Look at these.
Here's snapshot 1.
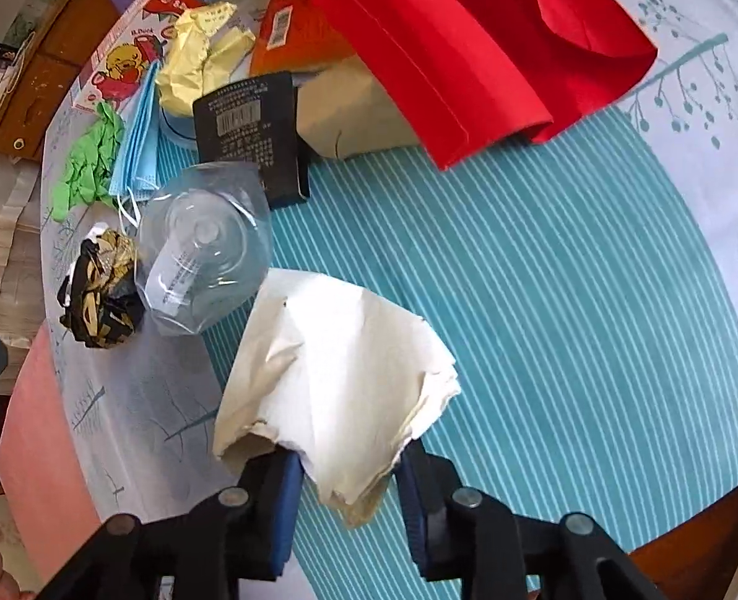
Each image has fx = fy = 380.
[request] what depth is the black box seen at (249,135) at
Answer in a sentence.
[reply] Relative to the camera, the black box seen at (249,135) sits at a depth of 6.4 inches.
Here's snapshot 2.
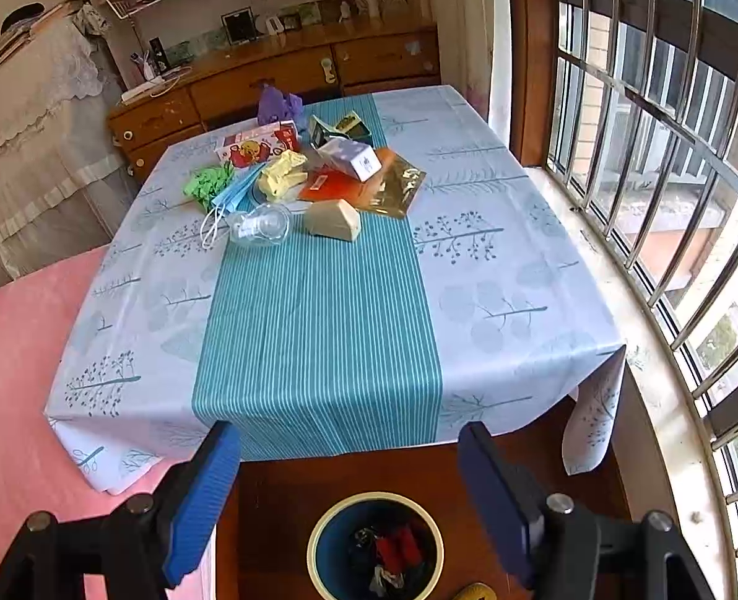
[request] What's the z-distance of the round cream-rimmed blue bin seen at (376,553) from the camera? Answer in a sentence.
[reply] The depth of the round cream-rimmed blue bin seen at (376,553) is 27.6 inches.
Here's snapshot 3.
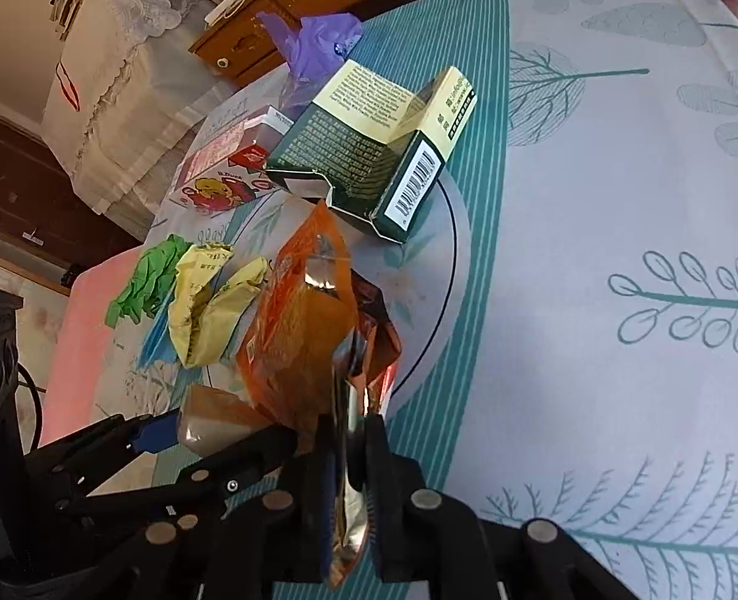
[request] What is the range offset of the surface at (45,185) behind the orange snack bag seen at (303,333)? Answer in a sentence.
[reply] The surface at (45,185) is farther from the camera than the orange snack bag seen at (303,333) by 81.0 inches.
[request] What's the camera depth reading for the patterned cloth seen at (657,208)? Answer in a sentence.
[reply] In camera coordinates, the patterned cloth seen at (657,208) has a depth of 4.6 inches.
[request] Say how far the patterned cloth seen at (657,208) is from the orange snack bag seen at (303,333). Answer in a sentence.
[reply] Going straight from the patterned cloth seen at (657,208) to the orange snack bag seen at (303,333) covers 5.7 inches.
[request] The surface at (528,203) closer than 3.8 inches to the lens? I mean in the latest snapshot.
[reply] no
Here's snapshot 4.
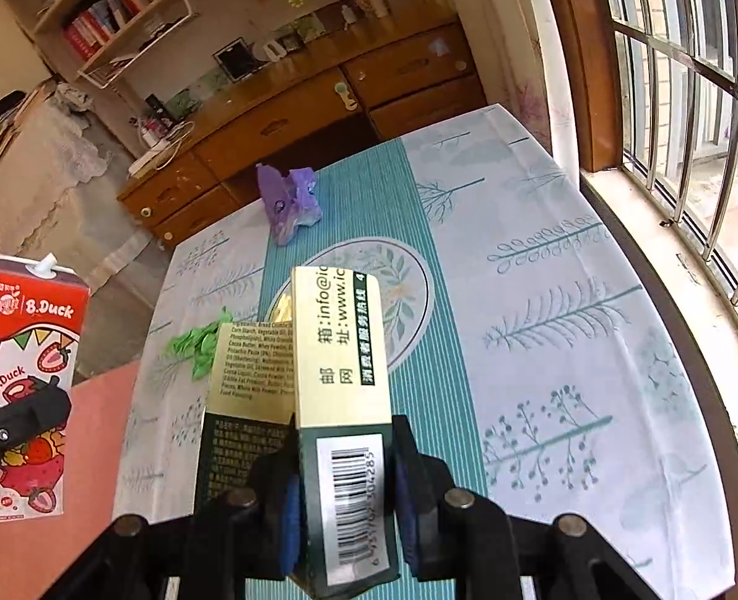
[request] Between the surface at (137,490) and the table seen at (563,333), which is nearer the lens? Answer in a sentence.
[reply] Between the surface at (137,490) and the table seen at (563,333), the nearer to the camera turns out to be the table seen at (563,333).
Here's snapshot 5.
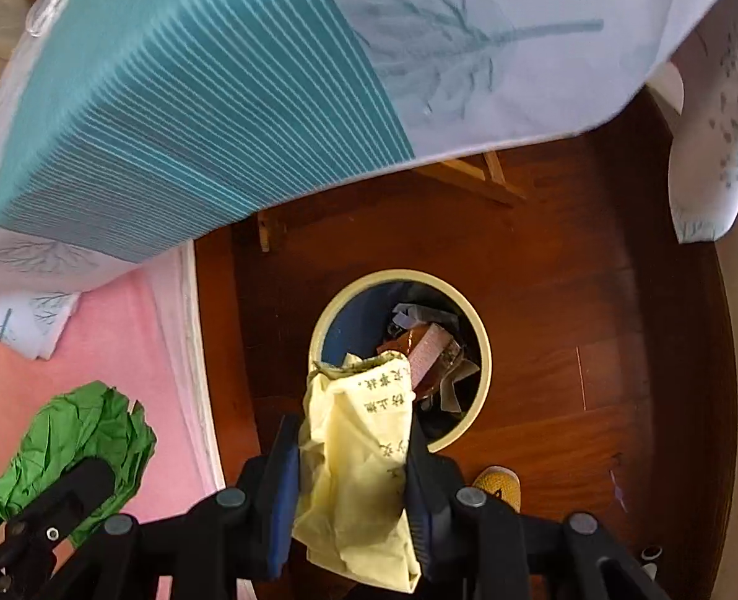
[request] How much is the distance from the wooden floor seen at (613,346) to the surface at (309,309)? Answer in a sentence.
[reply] A straight line from the wooden floor seen at (613,346) to the surface at (309,309) would be 23.9 inches long.
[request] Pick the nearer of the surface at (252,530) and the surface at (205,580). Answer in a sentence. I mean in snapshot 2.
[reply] Measured from the camera, the closer of the surface at (252,530) and the surface at (205,580) is the surface at (205,580).
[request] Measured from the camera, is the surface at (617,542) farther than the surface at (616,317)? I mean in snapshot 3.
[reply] no
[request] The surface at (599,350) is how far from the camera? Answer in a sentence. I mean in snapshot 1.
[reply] The z-distance from the camera to the surface at (599,350) is 4.6 inches.
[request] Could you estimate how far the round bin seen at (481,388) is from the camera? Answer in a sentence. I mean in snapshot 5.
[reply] The range from the camera to the round bin seen at (481,388) is 16.7 inches.
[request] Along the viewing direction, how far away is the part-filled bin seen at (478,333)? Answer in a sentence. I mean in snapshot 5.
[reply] Looking through the camera, the part-filled bin seen at (478,333) is about 17.0 inches away.
